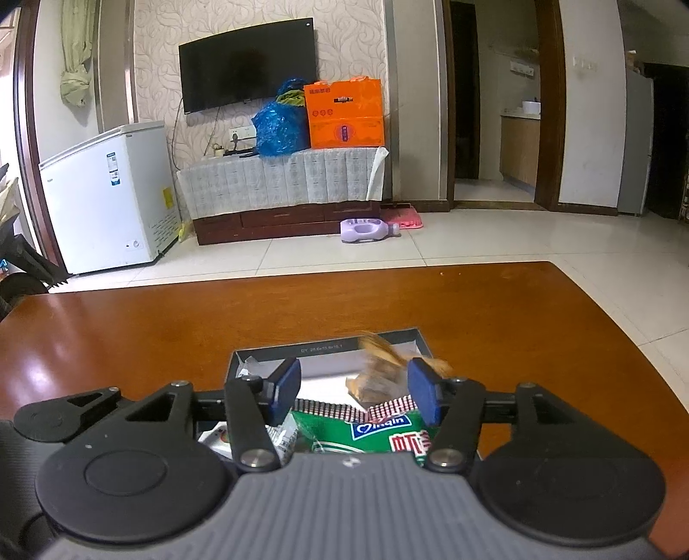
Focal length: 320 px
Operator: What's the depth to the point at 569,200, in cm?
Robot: 218.9 cm
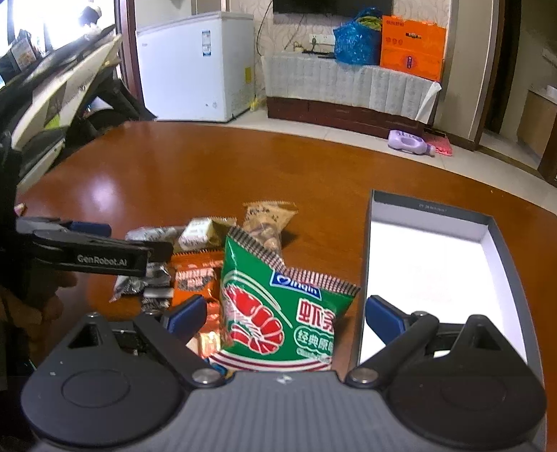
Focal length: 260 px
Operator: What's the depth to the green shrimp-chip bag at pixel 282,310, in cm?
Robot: 14.9 cm
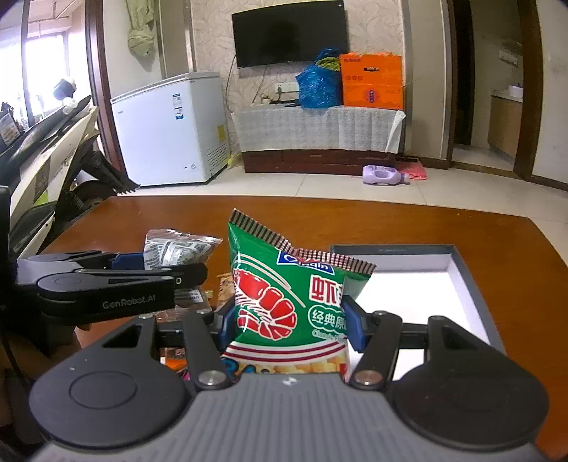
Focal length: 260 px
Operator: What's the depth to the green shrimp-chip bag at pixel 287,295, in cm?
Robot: 11.6 cm
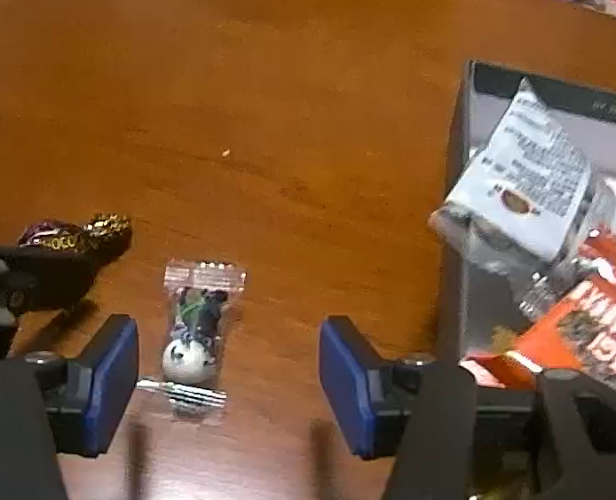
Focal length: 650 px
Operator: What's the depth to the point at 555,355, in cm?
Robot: 15.6 cm
